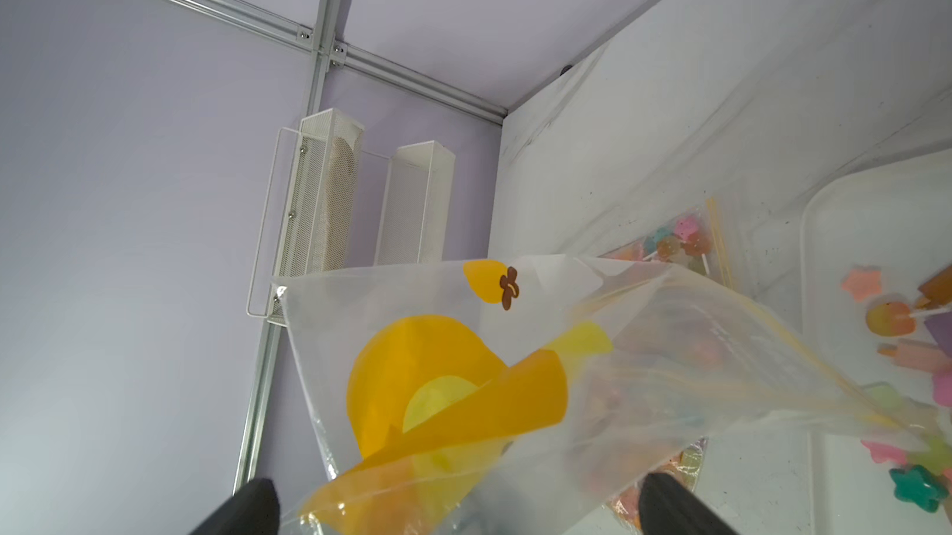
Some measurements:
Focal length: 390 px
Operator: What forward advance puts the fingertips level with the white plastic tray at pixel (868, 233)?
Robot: 20.7 centimeters.
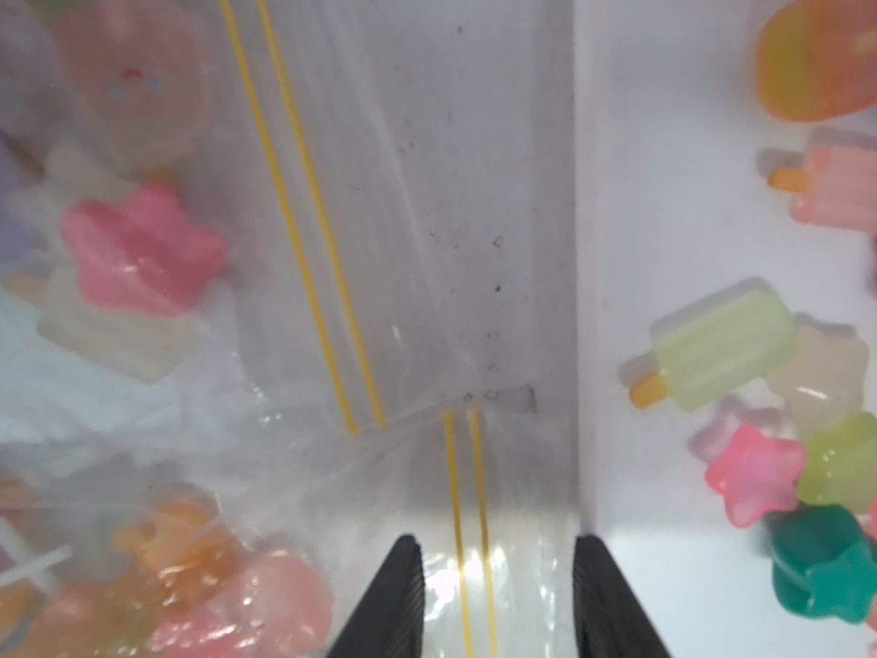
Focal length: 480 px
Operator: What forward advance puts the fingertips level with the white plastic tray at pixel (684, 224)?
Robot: 2.8 centimeters.
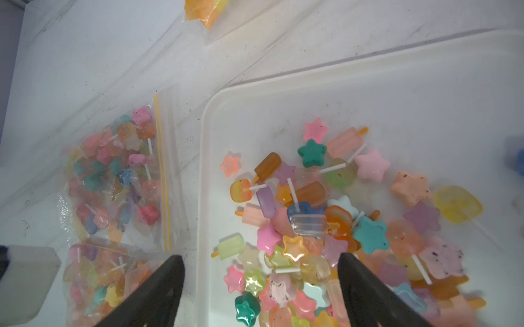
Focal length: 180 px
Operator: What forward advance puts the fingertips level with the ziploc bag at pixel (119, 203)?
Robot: 12.2 centimeters.
